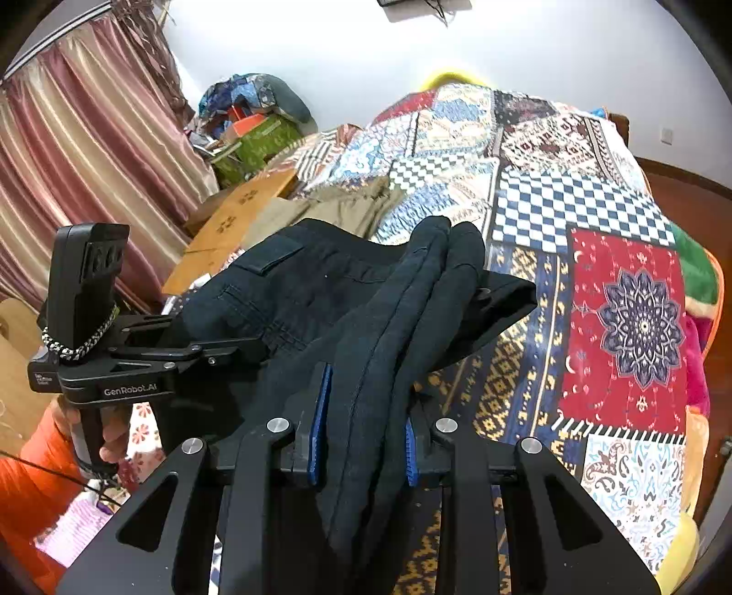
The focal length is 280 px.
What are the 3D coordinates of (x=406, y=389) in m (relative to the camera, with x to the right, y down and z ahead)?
(0.016, 0.029, 0.093)

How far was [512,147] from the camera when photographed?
0.35m

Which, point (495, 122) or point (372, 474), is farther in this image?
point (495, 122)

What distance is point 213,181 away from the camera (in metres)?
1.56

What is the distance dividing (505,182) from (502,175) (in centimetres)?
1.6

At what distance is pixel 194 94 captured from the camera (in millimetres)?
1417

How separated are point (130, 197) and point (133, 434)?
154.8 centimetres

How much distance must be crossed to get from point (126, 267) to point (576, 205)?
185.0cm

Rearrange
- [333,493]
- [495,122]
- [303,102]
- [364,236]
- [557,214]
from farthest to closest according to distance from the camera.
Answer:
[303,102] > [495,122] > [364,236] > [557,214] > [333,493]

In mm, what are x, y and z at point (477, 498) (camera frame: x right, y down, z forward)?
(26, 43, 48)

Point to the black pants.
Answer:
(321, 292)

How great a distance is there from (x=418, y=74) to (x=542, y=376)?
150.1cm

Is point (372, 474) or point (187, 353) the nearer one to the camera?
point (372, 474)

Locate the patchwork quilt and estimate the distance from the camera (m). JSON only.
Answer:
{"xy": [549, 205], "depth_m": 0.262}

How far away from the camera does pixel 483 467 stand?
2.23 inches

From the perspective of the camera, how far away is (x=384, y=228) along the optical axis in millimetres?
327

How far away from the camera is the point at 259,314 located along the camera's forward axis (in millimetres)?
192

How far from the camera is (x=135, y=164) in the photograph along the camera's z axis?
114.9cm

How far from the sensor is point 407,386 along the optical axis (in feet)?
0.30
